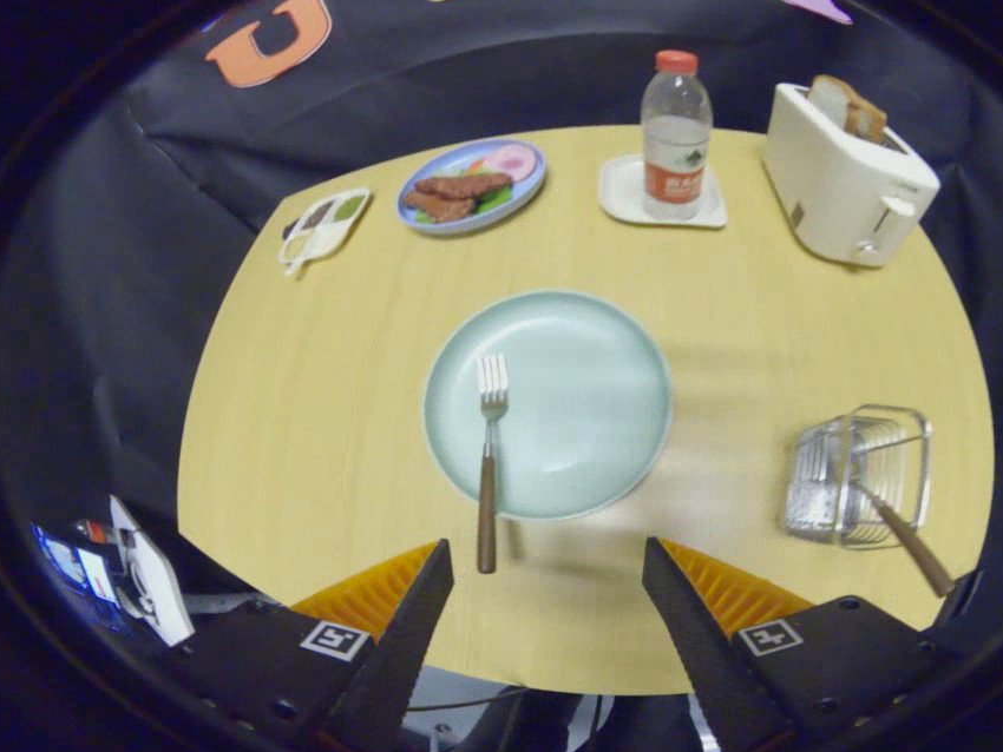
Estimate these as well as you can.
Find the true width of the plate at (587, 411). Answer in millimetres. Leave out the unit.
205

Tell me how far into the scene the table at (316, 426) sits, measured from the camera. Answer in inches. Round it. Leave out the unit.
14

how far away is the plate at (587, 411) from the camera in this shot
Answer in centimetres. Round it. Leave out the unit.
31

